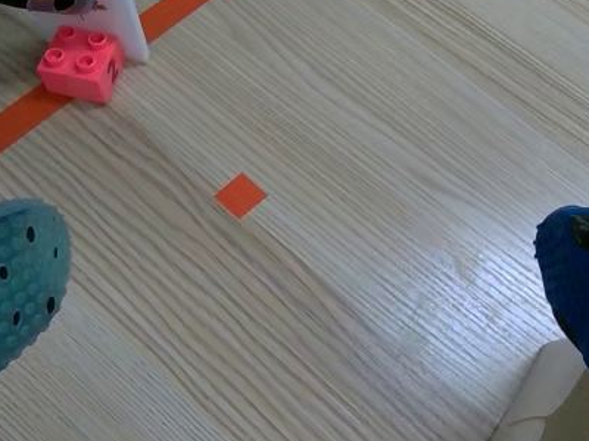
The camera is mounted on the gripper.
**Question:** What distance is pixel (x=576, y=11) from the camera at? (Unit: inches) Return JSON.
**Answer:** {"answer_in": 14.3}

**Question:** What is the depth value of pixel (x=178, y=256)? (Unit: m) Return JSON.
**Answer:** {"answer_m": 0.293}

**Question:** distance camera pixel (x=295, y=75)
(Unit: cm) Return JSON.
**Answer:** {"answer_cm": 33.6}

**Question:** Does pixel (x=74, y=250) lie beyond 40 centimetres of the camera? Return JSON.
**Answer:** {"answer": false}

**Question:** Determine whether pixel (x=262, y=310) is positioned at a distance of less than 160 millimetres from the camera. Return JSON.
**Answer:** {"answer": false}

